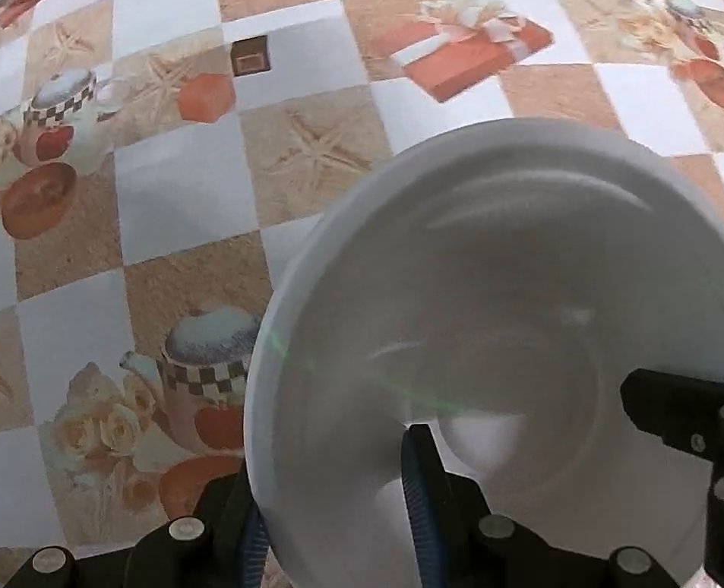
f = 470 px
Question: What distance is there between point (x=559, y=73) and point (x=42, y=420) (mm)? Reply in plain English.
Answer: Around 339 mm.

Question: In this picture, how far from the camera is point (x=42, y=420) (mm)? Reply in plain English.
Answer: 188 mm, roughly.

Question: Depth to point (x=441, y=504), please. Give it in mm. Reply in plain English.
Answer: I'd say 86 mm.

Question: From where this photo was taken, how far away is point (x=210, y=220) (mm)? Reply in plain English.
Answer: The camera is 209 mm from point (x=210, y=220).

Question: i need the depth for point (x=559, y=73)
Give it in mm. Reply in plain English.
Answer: Looks like 230 mm.

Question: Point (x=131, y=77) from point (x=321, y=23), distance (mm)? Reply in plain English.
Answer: Estimated: 112 mm.

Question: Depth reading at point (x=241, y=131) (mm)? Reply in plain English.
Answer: Approximately 216 mm.

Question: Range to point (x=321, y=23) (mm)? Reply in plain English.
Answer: Maybe 229 mm.

